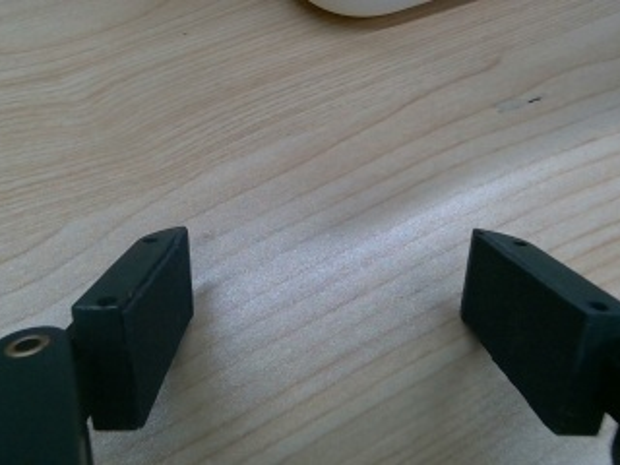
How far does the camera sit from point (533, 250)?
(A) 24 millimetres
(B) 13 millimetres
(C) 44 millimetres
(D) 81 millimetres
D
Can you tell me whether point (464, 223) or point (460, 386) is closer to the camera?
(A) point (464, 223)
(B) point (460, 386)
B
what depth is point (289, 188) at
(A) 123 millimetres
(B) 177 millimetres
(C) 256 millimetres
A
